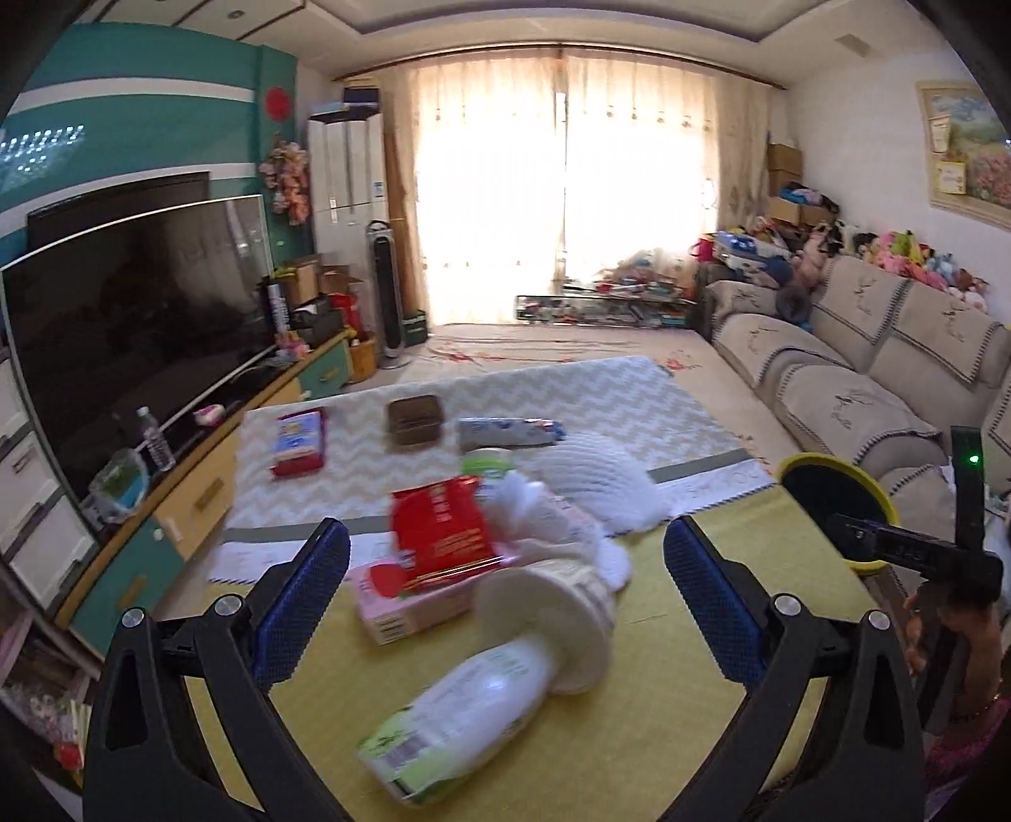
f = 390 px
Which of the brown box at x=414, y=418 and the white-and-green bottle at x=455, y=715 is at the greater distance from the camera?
The brown box is further away.
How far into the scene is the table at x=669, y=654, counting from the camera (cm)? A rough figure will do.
22cm or so.
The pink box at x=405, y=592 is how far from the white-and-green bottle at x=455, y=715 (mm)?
Approximately 99mm.
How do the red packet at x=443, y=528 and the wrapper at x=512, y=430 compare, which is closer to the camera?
The closer one is the red packet.
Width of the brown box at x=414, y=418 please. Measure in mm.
roughly 71mm
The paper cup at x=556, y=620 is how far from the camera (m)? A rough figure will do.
The camera is 0.20m from the paper cup at x=556, y=620.
